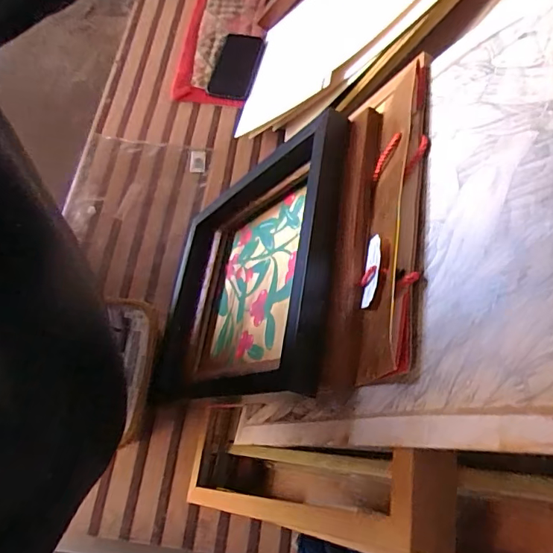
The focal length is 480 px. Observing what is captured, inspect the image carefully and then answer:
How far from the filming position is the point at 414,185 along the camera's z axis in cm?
40.5

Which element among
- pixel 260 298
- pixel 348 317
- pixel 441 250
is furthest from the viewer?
pixel 260 298

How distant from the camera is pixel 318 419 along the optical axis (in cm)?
43.3

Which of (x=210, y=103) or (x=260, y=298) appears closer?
(x=260, y=298)

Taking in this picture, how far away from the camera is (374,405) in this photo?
0.362 m

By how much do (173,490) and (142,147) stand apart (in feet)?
1.847

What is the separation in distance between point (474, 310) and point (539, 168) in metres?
0.100

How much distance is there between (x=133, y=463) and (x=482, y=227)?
53.7 cm

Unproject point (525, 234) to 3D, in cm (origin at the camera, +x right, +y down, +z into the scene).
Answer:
(15.4, -2.6, 29.8)

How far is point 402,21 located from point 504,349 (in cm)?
47.8

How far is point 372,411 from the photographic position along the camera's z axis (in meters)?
0.362

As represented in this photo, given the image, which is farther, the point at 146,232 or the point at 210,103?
the point at 210,103

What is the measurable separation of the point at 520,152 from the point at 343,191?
18.5 cm

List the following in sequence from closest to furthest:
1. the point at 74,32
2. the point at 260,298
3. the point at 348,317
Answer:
the point at 348,317
the point at 260,298
the point at 74,32

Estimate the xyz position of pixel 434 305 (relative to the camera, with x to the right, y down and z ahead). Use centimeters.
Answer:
(11.2, 2.1, 34.1)

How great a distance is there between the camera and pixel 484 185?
0.340m

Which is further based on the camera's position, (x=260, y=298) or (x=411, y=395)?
(x=260, y=298)

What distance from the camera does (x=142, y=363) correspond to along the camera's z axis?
63.8 centimetres

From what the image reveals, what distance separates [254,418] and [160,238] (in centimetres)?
34.9

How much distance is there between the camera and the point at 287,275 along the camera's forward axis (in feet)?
1.880

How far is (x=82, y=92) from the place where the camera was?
1.946 metres

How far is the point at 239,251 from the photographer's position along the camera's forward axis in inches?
28.11

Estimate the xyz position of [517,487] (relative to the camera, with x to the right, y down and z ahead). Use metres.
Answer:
(0.149, 0.131, 0.297)
